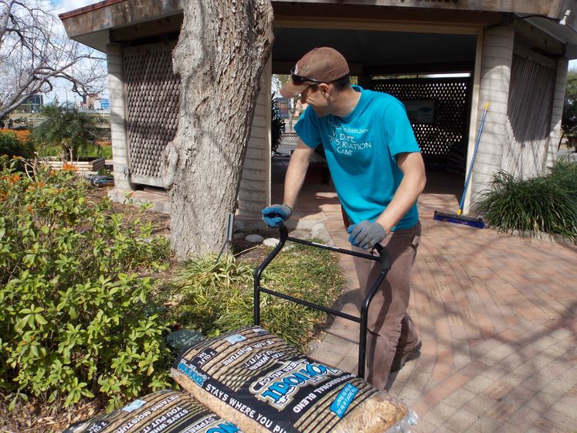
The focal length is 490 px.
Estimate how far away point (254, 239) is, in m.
5.949
